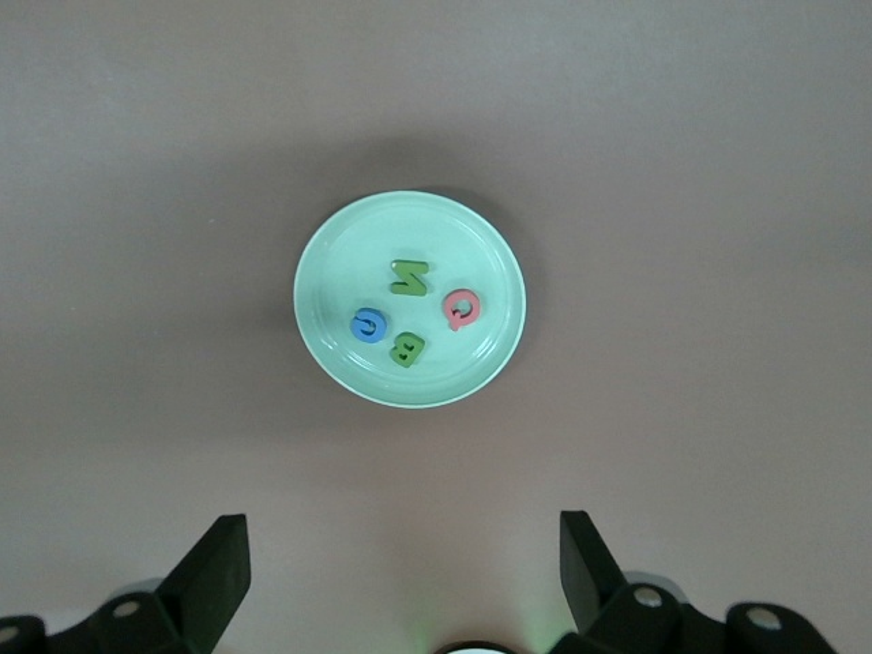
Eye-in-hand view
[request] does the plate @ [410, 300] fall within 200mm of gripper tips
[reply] no
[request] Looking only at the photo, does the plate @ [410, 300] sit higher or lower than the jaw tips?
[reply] higher
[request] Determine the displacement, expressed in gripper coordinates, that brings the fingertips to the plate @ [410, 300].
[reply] left 11mm, up 49mm, forward 316mm
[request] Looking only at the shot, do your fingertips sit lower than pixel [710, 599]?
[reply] no
